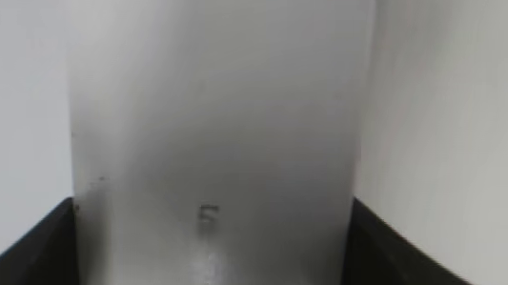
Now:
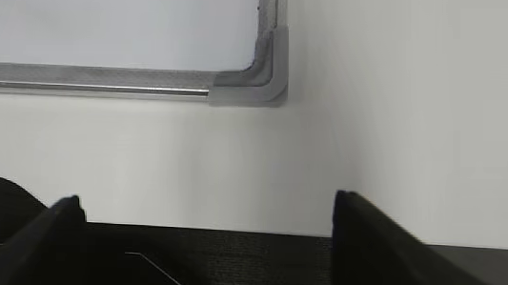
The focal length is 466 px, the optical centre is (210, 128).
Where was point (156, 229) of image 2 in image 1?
out of view
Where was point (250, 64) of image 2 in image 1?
out of view
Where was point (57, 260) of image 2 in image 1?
on the gripper
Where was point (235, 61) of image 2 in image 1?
out of view
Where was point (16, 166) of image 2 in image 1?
out of view
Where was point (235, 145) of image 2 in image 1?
out of view
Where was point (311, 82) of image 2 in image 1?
out of view
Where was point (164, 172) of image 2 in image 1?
out of view
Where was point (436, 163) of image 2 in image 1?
out of view
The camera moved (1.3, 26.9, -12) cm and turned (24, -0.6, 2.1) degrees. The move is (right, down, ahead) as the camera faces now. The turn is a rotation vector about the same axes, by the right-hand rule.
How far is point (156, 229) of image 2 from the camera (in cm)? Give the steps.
Same point in image 1: out of view, so can't triangulate
Estimated depth ≈ 29.7 cm
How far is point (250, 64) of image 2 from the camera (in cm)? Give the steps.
Same point in image 1: out of view, so can't triangulate
Estimated depth ≈ 28.9 cm
